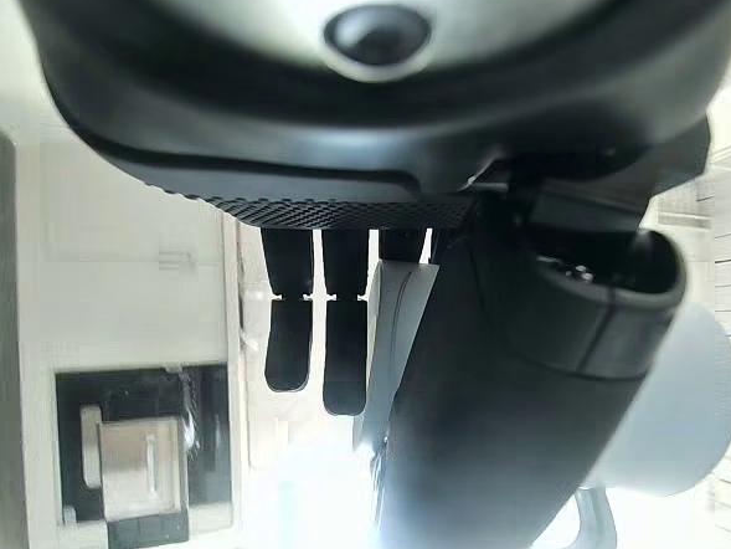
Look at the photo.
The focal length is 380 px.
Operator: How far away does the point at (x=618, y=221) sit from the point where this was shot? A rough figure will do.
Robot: 2in
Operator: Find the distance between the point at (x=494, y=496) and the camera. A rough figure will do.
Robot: 3in
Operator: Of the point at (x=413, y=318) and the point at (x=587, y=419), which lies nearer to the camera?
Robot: The point at (x=587, y=419)
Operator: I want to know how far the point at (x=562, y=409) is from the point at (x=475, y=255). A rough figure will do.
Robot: 1in
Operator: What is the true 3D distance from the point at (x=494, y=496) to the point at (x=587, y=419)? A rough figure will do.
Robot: 1in
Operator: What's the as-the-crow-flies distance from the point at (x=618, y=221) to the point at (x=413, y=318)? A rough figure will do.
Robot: 3in
